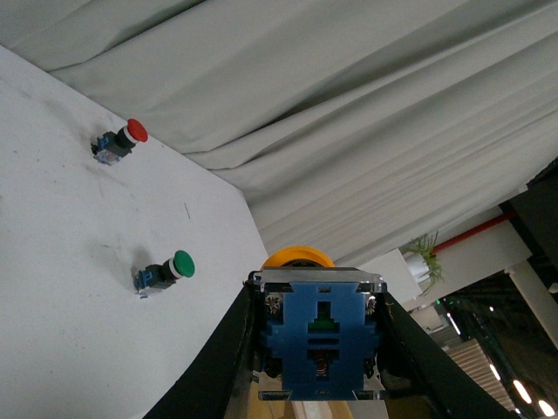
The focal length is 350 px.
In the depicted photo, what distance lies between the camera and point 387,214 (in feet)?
5.245

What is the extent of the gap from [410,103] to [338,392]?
0.898m

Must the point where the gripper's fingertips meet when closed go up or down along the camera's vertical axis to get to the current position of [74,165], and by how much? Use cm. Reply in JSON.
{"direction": "up", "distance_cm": 8.6}

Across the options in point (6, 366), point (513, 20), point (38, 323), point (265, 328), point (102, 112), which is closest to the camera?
point (265, 328)

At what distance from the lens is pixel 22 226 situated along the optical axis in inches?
13.56

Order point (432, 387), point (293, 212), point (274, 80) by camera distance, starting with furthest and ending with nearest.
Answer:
point (293, 212) > point (274, 80) > point (432, 387)

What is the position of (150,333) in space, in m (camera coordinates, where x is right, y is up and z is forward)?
(-0.162, -0.148, 0.433)

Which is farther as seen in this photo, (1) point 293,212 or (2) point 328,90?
(1) point 293,212

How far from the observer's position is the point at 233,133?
2.487 ft

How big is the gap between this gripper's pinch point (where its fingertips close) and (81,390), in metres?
0.326

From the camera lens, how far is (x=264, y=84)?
654mm

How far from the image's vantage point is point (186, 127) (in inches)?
26.91

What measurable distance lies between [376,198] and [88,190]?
3.628ft

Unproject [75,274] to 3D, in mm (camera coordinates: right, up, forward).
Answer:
(-222, -65, 375)

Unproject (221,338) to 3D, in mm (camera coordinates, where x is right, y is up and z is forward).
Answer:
(-13, -27, 74)

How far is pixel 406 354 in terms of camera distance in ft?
0.237

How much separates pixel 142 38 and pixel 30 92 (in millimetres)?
160

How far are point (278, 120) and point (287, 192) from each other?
316 mm

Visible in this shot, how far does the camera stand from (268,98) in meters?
0.692

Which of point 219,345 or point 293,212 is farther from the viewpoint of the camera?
point 293,212

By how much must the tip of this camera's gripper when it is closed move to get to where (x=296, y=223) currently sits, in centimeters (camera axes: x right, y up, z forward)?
(5.3, -1.2, 114.2)

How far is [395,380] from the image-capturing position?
0.078 metres

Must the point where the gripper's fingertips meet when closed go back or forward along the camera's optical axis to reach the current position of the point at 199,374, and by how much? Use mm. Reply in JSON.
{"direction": "back", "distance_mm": 36}

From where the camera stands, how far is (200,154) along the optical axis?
792mm

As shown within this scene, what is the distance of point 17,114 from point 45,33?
111mm

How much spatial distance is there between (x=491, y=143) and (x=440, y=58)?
76.0 cm

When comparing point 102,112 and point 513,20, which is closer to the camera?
point 102,112
